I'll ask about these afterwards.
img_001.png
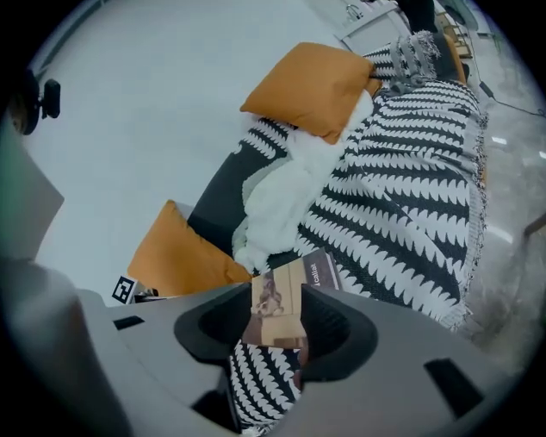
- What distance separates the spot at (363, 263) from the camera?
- Around 7.4 inches
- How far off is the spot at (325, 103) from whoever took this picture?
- Around 13.0 inches
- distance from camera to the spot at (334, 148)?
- Around 14.5 inches
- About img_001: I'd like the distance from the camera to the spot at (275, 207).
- Around 15.9 inches
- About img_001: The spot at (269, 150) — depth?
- Around 19.5 inches
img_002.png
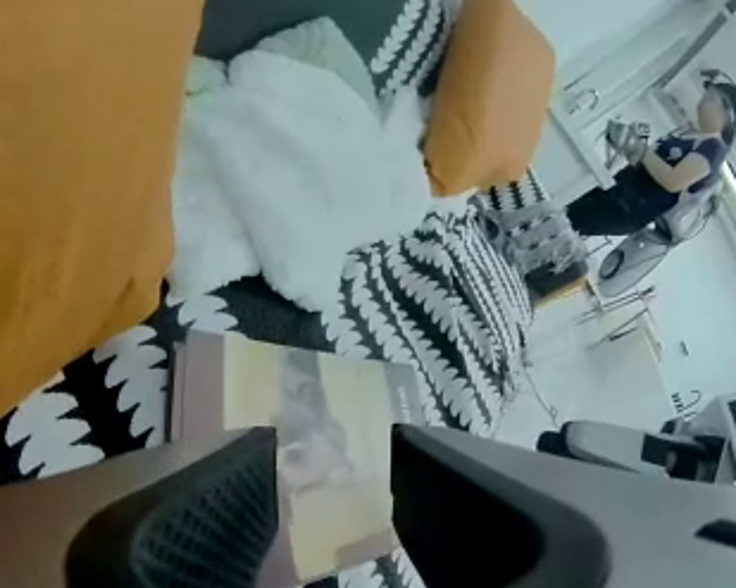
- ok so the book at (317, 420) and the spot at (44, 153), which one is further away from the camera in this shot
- The book at (317, 420)
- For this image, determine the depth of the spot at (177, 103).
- Around 5.5 inches
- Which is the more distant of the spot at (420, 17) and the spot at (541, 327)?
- The spot at (541, 327)
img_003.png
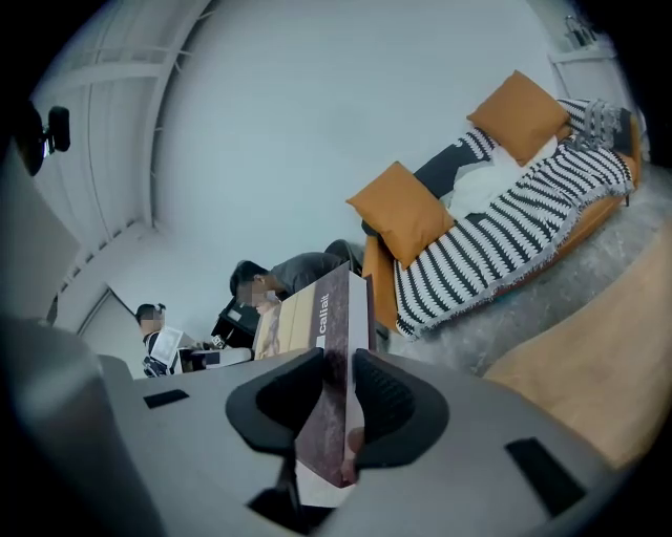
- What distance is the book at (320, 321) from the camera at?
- Around 4.9 inches
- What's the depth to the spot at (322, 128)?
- Around 30.4 inches
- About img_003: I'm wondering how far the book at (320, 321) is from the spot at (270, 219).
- Around 52.9 inches
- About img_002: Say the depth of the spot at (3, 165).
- Around 2.8 inches
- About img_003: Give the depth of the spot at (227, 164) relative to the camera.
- Around 38.1 inches
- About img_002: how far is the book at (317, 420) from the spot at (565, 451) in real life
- Around 6.9 inches
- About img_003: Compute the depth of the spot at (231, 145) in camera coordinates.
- Around 34.1 inches
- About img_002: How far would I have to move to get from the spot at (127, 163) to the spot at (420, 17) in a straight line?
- Around 20.6 inches
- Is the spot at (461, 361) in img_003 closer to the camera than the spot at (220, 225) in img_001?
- No
